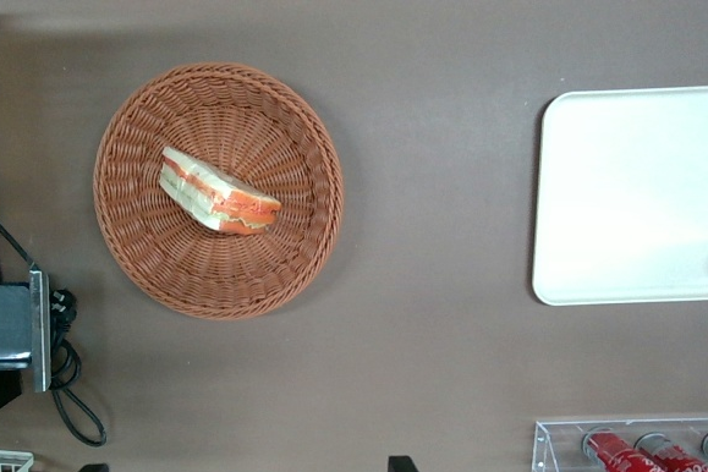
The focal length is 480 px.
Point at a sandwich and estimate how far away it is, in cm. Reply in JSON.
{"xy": [219, 193], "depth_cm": 48.1}
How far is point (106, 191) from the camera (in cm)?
55.7
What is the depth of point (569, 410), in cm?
66.6
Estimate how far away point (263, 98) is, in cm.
54.3
